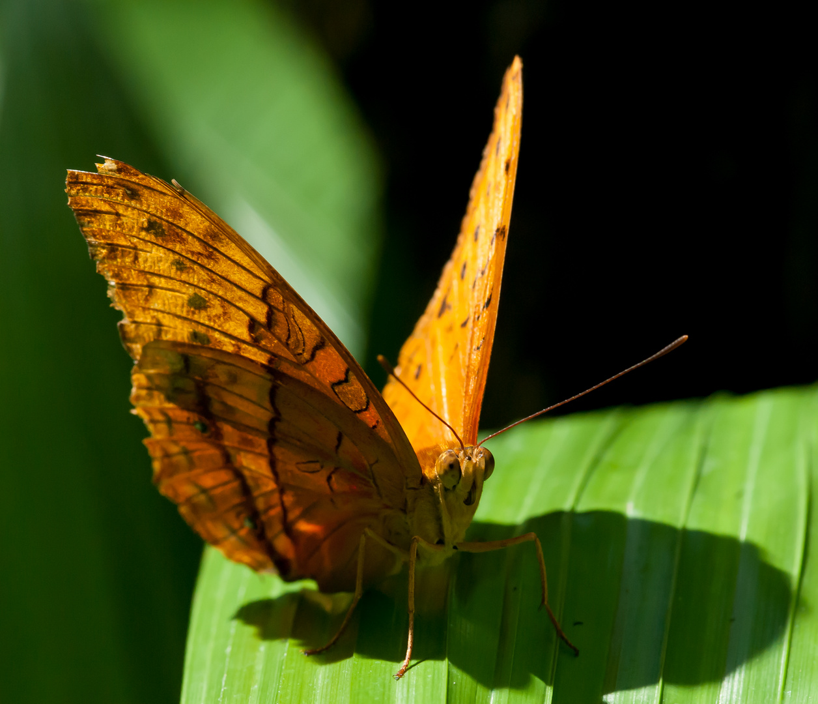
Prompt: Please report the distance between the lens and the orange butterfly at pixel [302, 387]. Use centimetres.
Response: 7.5

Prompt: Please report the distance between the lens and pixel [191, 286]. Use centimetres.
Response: 7.3

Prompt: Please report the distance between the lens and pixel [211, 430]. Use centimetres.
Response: 7.8

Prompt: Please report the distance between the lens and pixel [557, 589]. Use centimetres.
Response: 7.6

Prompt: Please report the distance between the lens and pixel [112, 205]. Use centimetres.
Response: 7.2

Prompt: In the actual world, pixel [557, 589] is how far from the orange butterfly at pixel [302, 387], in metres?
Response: 0.023

